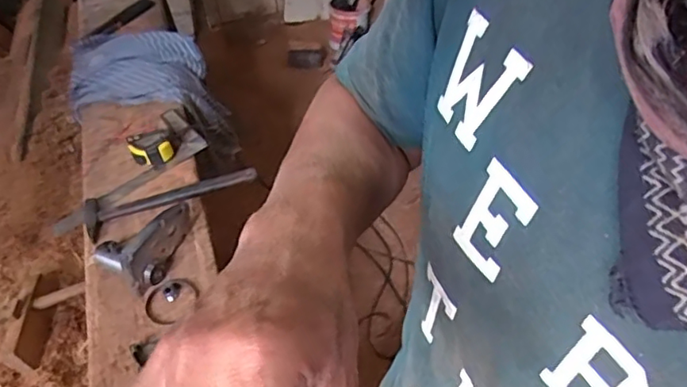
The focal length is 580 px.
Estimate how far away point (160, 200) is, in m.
0.971
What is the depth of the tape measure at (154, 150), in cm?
104.5
